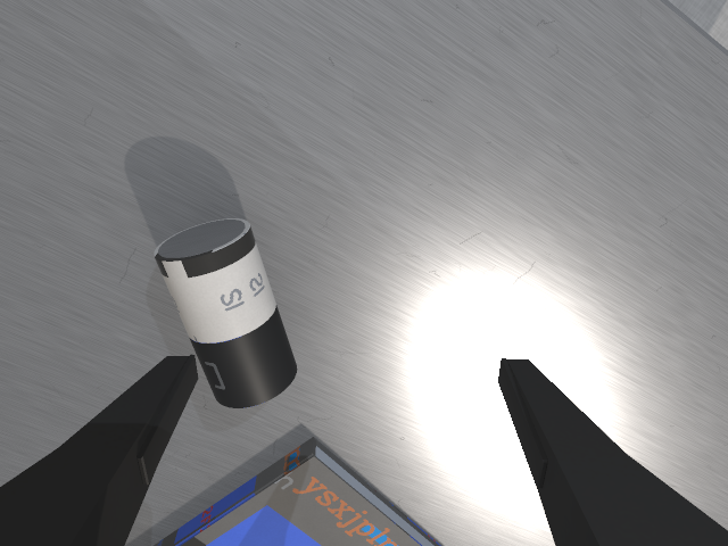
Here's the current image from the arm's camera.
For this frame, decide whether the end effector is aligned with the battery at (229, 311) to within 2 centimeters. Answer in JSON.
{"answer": false}
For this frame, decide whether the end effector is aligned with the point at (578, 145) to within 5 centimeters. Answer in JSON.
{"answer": false}
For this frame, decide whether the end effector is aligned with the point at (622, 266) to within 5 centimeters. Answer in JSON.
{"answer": false}
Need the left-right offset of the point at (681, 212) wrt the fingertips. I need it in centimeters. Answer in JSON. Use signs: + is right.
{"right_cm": 12.4}
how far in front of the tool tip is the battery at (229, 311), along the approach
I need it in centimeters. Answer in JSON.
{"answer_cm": 6.4}
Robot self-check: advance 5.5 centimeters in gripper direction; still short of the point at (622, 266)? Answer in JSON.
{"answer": true}
